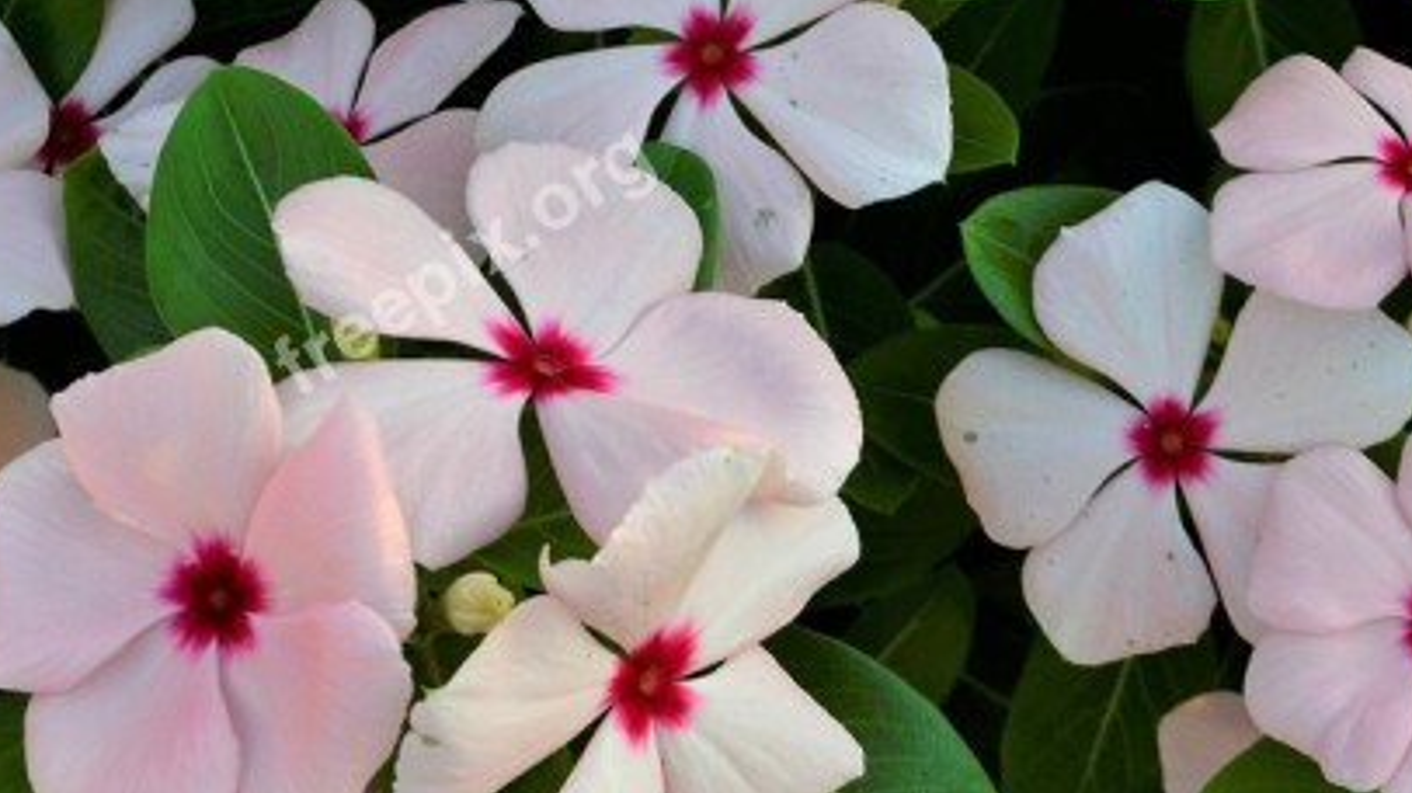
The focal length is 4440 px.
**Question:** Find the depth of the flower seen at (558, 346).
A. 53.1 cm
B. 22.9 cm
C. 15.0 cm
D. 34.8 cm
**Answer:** D. 34.8 cm

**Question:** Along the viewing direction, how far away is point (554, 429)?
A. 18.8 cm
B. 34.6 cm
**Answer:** B. 34.6 cm

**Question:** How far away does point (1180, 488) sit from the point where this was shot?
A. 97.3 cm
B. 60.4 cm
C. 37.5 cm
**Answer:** C. 37.5 cm

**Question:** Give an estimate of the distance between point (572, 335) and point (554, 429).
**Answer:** 0.8 cm

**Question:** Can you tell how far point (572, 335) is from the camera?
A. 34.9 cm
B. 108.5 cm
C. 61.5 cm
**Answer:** A. 34.9 cm

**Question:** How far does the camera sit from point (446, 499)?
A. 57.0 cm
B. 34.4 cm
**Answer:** B. 34.4 cm

